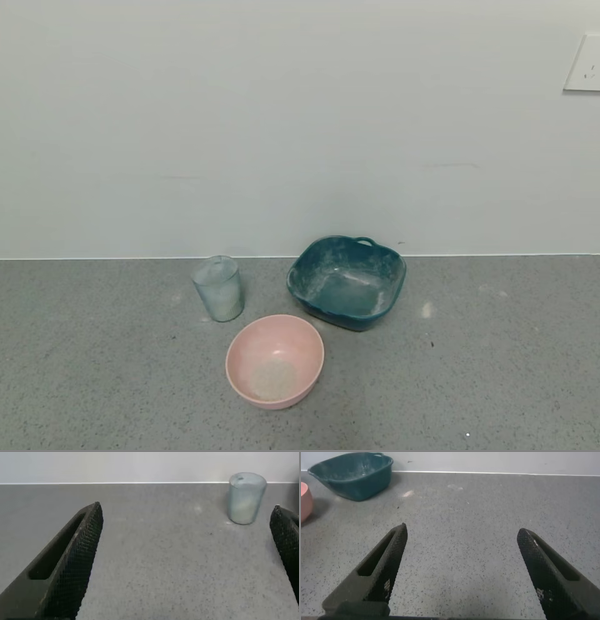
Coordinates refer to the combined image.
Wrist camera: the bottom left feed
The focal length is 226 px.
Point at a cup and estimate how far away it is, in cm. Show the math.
Pixel: (247, 499)
Endpoints: (239, 524), (249, 472)
Apparent size = sqrt((249 - 239)**2 + (524 - 472)**2) = 53 px
True size ~ 13.2 cm
Depth = focal length * true size / apparent size = 226 * 13.2 / 53 = 56.3 cm
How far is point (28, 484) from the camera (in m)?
0.823
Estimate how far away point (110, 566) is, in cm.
50.3
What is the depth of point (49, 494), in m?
0.754
